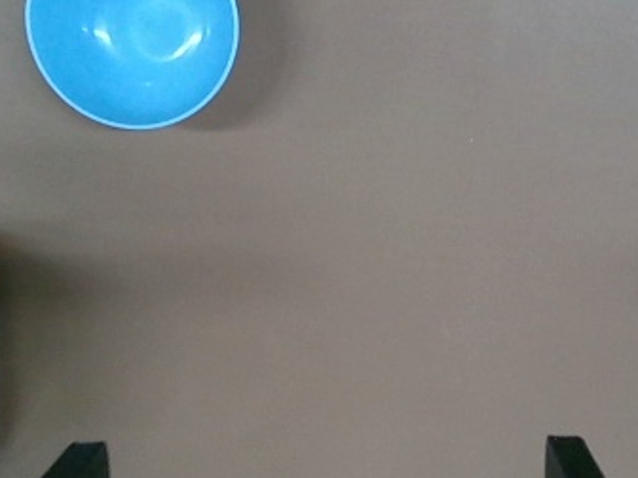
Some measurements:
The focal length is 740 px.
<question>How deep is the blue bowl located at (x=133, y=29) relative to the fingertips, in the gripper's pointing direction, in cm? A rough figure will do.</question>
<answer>36 cm</answer>
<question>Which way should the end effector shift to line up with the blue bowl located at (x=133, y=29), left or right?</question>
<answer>Left</answer>
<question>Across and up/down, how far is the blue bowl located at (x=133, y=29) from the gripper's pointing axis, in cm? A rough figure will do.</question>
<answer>16 cm left, 13 cm up</answer>
